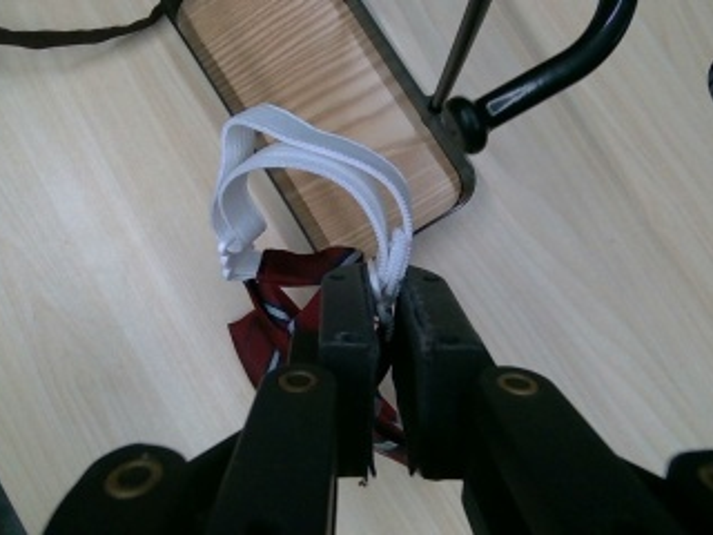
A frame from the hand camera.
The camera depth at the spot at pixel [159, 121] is 11.5 inches.
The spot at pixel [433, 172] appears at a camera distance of 11.5 inches.
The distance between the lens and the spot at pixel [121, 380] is 11.1 inches.
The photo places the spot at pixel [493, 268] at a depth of 11.8 inches.
